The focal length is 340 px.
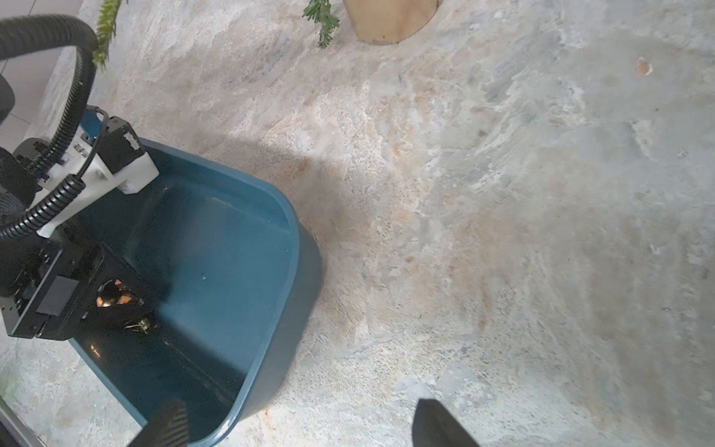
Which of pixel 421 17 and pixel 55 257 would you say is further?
pixel 421 17

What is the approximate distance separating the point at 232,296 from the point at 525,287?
0.702 ft

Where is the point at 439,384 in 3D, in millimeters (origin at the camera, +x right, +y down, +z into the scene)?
(47, 92, 219)

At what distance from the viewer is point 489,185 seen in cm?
24.2

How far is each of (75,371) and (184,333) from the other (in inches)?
6.27

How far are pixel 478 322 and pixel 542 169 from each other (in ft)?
0.32

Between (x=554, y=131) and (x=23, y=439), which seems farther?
(x=23, y=439)

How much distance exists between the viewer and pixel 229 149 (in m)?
0.33

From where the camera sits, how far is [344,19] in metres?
0.32

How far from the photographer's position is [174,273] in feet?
0.99

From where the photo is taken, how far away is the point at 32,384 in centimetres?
32.9

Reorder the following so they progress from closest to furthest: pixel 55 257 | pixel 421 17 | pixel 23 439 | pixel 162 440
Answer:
pixel 162 440 < pixel 55 257 < pixel 421 17 < pixel 23 439

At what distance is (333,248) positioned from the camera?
262 mm

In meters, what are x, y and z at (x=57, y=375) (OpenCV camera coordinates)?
(-0.332, 0.158, 0.320)

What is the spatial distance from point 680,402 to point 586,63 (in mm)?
182

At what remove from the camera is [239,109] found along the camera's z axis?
33.5 centimetres

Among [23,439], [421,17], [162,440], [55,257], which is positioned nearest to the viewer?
[162,440]

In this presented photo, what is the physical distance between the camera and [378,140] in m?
0.28

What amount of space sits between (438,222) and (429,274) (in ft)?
0.11

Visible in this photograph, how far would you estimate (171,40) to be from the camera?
409 millimetres

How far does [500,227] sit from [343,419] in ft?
0.51

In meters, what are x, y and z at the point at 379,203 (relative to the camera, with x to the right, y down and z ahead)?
(0.014, -0.013, 0.261)
